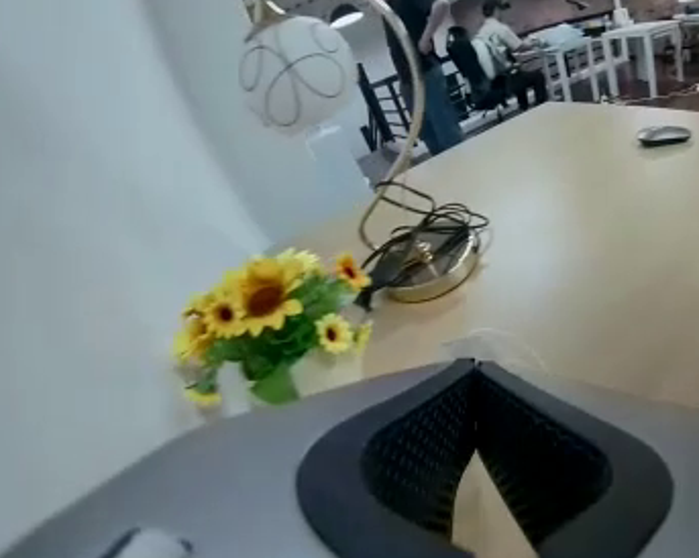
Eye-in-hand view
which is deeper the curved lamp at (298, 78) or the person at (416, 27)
the person
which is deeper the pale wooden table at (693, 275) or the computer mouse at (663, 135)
the computer mouse
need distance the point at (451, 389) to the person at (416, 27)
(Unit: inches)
85.7 inches
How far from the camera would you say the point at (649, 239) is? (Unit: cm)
24.0 centimeters
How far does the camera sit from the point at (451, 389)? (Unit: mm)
96 millimeters
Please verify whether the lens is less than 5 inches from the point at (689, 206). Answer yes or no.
no
